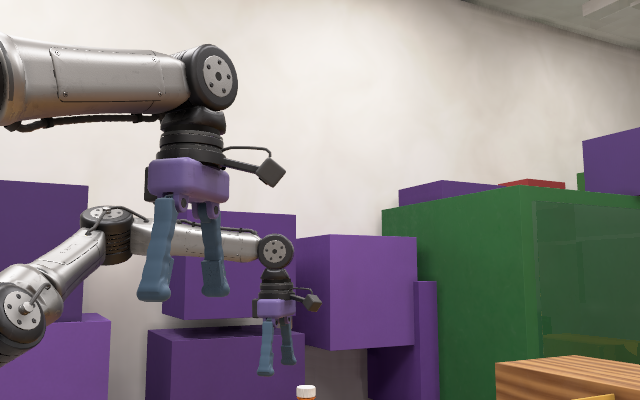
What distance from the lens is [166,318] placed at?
245.5 centimetres

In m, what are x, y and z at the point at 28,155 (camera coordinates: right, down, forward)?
(-1.184, -0.181, 2.282)

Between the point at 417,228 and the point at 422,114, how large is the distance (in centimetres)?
85.1

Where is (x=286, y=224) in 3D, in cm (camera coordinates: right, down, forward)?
(-13.3, 9.7, 223.5)

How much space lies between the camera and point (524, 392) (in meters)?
1.565

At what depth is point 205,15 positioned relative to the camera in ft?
8.875

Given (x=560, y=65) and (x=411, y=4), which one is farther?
(x=560, y=65)

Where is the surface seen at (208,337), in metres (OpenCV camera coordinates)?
(-0.414, 0.510, 2.085)

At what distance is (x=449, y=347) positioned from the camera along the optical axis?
2438mm

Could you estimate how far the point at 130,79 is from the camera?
487 millimetres

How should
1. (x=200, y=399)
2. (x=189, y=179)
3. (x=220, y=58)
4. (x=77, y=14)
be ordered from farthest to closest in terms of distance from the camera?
(x=77, y=14), (x=200, y=399), (x=220, y=58), (x=189, y=179)

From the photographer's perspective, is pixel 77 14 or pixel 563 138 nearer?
pixel 77 14

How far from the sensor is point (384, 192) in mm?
3061

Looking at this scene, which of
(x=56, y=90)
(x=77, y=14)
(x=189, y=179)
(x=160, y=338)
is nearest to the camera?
(x=56, y=90)

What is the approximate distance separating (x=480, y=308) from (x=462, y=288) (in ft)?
0.426

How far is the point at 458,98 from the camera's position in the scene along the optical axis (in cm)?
338.8

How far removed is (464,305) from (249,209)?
3.535 feet

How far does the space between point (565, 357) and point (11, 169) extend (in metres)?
2.157

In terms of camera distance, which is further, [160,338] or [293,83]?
[293,83]

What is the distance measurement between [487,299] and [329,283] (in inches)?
25.23

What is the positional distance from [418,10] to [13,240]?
8.285 ft

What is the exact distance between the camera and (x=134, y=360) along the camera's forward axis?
2.375 metres

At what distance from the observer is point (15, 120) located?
0.413 metres
